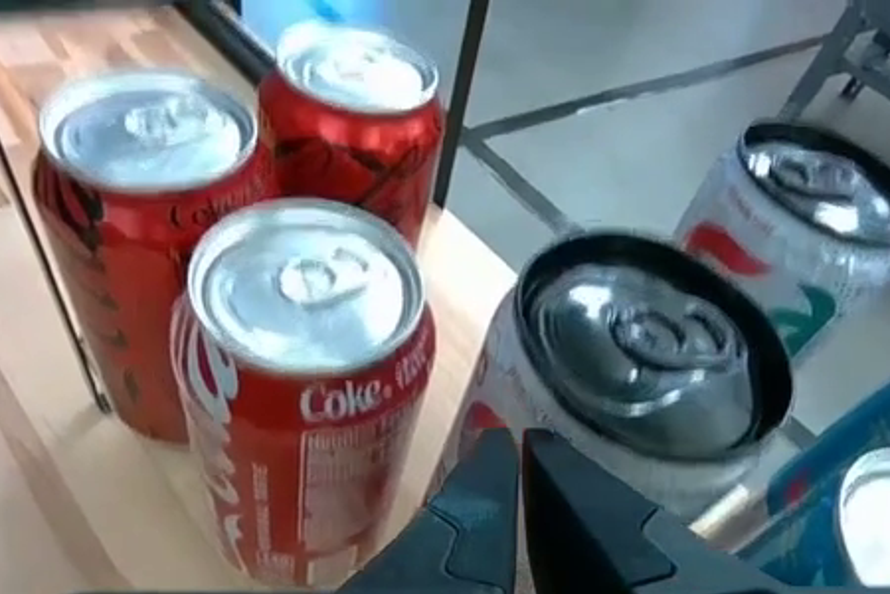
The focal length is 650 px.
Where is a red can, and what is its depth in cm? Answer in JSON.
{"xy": [301, 323], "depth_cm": 14.3}
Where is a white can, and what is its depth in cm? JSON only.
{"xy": [801, 224], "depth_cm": 15.9}
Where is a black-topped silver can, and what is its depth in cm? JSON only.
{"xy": [635, 359], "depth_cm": 11.9}
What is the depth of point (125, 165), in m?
0.162
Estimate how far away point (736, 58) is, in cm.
287.6
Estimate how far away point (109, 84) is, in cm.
18.1
